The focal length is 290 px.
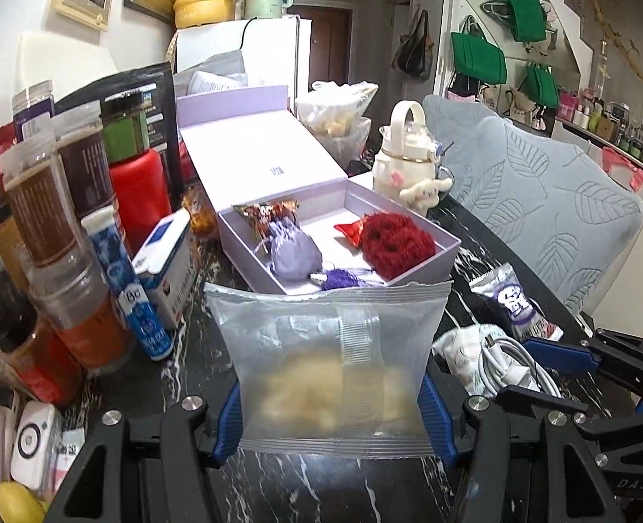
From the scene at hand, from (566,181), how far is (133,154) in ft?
2.350

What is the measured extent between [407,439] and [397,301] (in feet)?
0.184

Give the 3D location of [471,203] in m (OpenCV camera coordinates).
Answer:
(0.348, -0.138, 0.601)

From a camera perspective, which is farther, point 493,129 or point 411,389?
point 493,129

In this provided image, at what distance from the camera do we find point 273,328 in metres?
0.087

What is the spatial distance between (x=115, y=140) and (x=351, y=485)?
39.5 cm

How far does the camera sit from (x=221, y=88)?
51.8 cm

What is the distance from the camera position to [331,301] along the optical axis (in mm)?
93

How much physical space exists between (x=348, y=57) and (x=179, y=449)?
4.234m

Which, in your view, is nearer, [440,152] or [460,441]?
[460,441]

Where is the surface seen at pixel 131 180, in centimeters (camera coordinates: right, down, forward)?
(-21.4, -9.2, 26.4)

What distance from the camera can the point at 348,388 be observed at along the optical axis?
0.083 metres

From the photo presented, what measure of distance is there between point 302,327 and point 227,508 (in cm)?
17.8

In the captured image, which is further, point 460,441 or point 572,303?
point 572,303

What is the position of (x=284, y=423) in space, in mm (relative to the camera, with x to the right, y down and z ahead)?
(-12, 51, 81)

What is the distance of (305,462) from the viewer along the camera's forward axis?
7.07 inches

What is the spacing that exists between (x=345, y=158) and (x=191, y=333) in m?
0.502

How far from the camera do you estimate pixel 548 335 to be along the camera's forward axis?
0.243 metres

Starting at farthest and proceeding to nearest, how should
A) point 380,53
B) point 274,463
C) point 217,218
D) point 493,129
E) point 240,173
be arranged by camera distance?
1. point 380,53
2. point 493,129
3. point 240,173
4. point 217,218
5. point 274,463

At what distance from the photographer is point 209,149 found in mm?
410

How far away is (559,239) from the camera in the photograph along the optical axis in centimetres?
40.7

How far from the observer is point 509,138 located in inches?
20.10

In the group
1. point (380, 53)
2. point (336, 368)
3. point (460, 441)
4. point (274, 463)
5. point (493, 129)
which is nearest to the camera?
point (460, 441)
